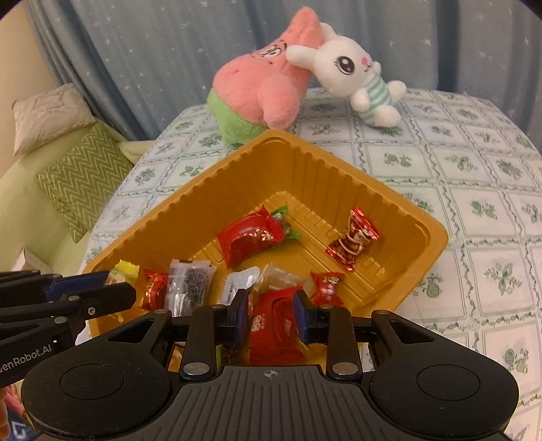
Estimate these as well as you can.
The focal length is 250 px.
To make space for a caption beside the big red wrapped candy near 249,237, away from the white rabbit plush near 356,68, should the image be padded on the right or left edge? Left
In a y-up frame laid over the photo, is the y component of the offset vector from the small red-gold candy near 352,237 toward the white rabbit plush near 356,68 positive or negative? Positive
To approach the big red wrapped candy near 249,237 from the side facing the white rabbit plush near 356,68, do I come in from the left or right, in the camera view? Right
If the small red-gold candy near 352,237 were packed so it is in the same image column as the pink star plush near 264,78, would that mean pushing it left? Yes
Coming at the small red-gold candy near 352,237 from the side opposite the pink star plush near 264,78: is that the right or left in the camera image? Right
